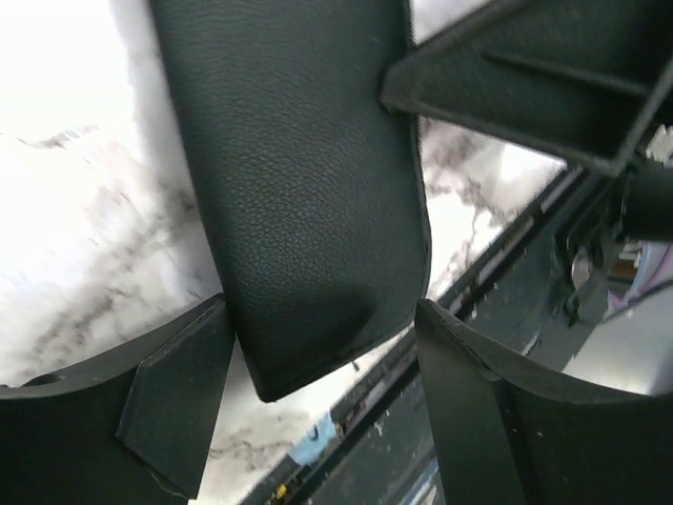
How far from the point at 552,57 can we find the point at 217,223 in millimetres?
116

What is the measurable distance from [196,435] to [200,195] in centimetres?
6.8

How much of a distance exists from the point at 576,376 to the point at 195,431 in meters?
0.34

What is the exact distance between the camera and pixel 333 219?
144 millimetres

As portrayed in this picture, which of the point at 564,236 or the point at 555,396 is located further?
the point at 564,236

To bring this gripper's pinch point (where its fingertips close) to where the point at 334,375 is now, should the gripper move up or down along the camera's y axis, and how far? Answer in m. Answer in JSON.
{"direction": "down", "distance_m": 0.035}

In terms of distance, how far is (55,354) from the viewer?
121mm

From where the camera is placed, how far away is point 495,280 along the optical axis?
0.26 meters

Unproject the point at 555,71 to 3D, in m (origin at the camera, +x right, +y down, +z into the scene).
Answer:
(0.067, -0.057, 0.125)

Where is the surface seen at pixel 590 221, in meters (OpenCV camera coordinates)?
(0.190, -0.027, 0.308)

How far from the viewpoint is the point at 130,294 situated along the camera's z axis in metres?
0.13

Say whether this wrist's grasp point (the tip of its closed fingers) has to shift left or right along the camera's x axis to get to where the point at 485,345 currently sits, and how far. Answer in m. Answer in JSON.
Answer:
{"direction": "right", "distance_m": 0.041}

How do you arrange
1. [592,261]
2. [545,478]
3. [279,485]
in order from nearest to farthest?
1. [545,478]
2. [279,485]
3. [592,261]

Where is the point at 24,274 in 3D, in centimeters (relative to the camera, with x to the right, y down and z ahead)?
(-8.8, 0.5, 11.4)

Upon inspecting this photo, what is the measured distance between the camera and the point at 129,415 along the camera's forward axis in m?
0.07

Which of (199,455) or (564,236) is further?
(564,236)

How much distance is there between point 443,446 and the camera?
105 mm

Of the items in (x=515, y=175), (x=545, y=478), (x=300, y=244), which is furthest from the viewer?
(x=515, y=175)

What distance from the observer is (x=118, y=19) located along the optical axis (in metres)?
0.12

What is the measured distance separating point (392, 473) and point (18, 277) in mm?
199

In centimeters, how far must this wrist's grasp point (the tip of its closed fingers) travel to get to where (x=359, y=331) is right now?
1.9

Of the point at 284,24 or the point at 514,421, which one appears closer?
the point at 514,421

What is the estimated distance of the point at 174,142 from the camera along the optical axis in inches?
5.22

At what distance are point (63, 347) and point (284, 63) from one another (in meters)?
0.11

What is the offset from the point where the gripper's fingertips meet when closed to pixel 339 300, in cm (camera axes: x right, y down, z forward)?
(0.6, -0.3, 0.1)

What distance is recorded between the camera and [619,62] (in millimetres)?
123

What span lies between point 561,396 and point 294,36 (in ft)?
0.40
